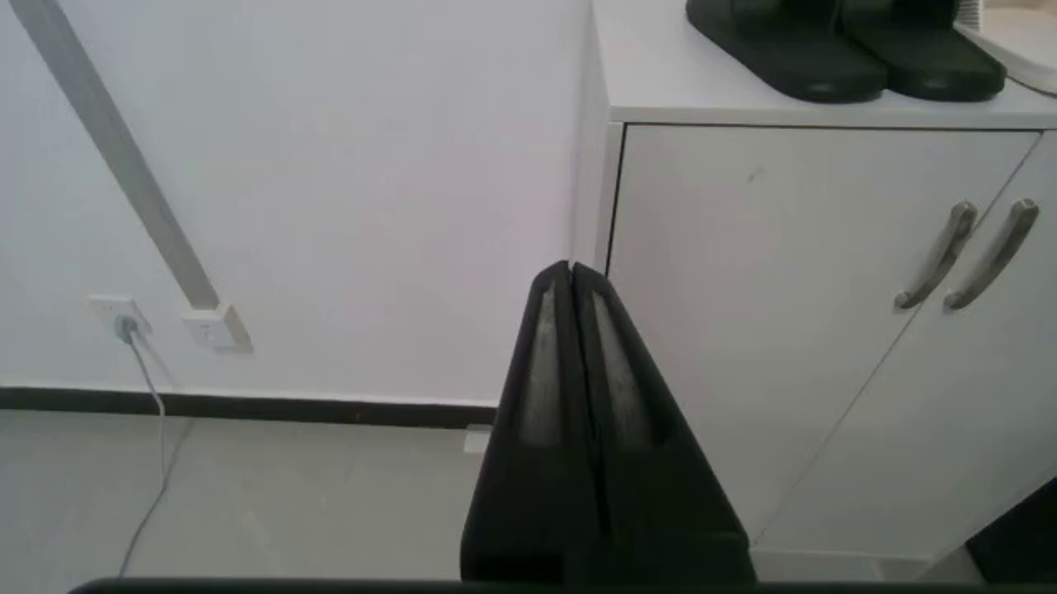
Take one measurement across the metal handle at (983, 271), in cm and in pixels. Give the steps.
Real span ≈ 9.8 cm
Edge pixels: (956, 309), (1033, 204)
Span in pixels = √((1033 − 956)² + (309 − 204)²) = 130 px
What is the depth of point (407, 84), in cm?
64.4
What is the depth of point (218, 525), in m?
0.97
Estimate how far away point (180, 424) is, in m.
1.09
